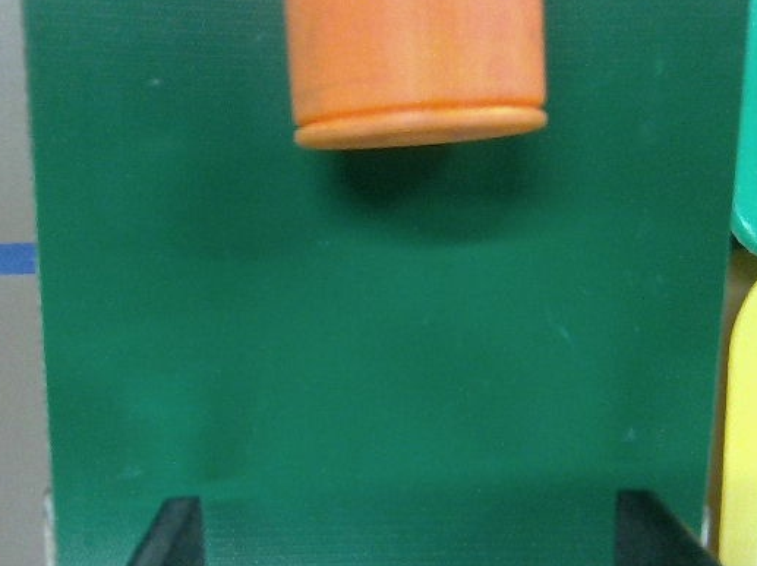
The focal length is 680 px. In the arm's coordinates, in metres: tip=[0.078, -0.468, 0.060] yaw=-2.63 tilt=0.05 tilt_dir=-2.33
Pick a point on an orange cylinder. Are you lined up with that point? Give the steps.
Orange cylinder: pixel (415, 9)
Where the gripper would land: (404, 509)
Gap right in the picture ≈ -0.001 m
Gap up in the picture ≈ 0.104 m
Picture right, in the arm's axes = (cos(yaw), sin(yaw)) = (cos(-2.63), sin(-2.63)) = (-0.872, -0.490)
Picture up, in the arm's axes = (-sin(yaw), cos(yaw)) = (0.490, -0.872)
Move = gap right × picture right + gap up × picture up = -0.001 × (-0.872, -0.490) + 0.104 × (0.490, -0.872) = (0.052, -0.090) m
New position = tip + move = (0.078, -0.468) + (0.052, -0.090) = (0.130, -0.558) m
Distance to move = √(0.052² + (-0.090)²) = 0.104 m
Lined up (within 0.02 m)? 0.104 ≥ 0.02, so no
